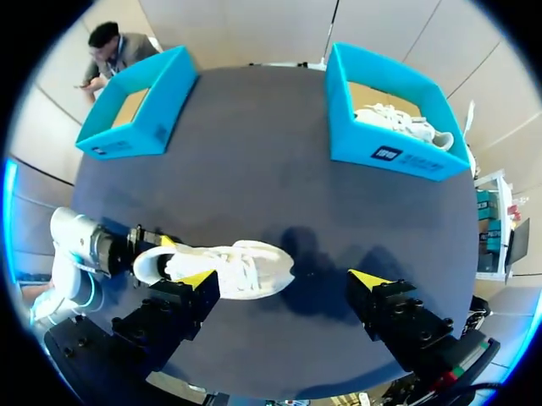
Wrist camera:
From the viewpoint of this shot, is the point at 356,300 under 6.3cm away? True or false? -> false
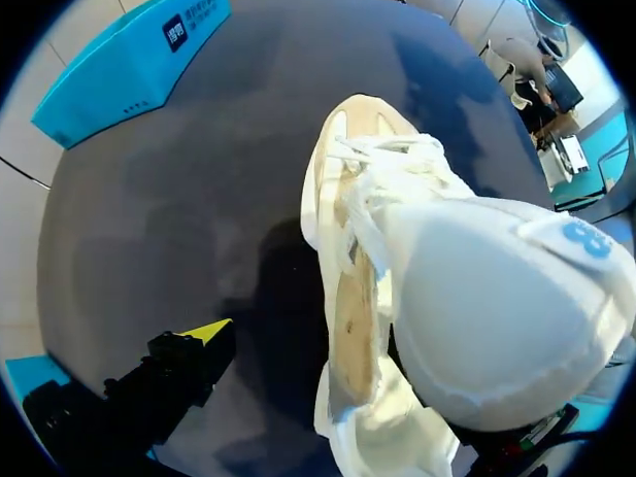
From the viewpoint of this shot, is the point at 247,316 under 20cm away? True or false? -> true
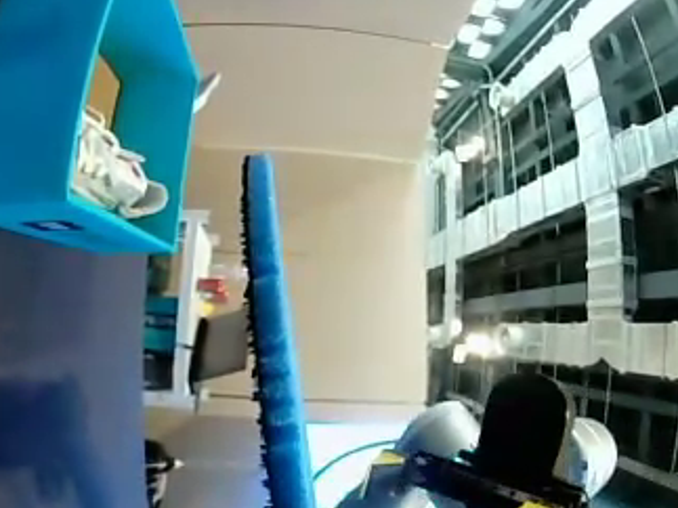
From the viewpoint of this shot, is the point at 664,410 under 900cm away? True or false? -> true
